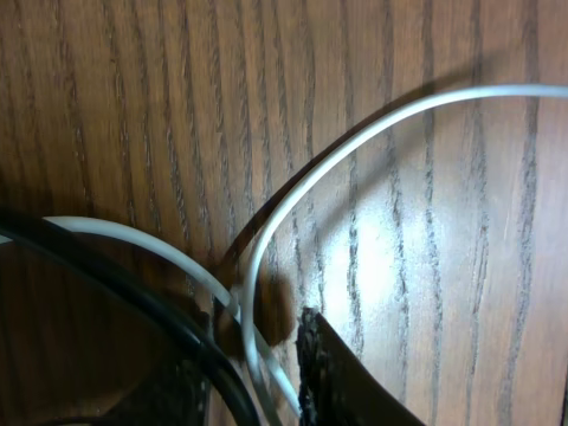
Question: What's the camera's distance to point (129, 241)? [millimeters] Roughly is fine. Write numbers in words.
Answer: Eighty-five millimetres.

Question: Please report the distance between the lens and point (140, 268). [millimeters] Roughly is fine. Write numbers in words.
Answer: Eighty-eight millimetres.

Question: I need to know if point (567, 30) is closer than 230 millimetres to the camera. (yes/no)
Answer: Yes.

